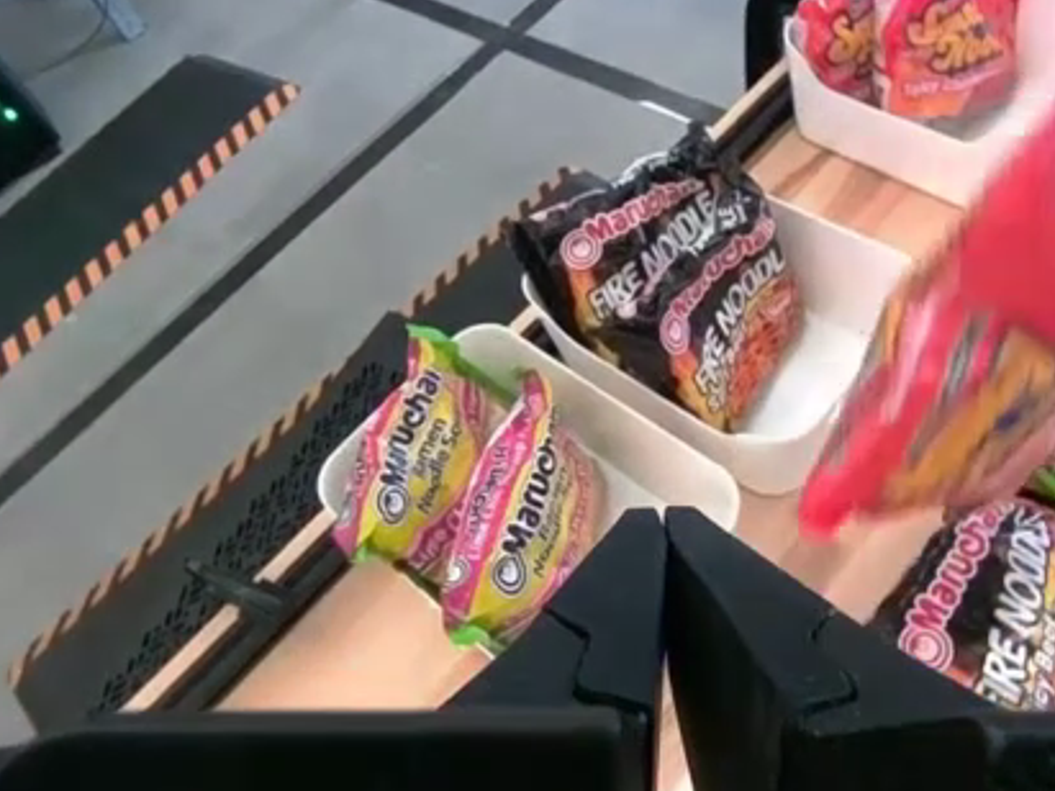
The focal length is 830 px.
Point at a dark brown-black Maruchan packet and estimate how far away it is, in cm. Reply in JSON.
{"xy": [689, 317], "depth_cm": 44.3}
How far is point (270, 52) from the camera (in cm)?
234.9
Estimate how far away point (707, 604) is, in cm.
7.9
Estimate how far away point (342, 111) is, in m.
2.139
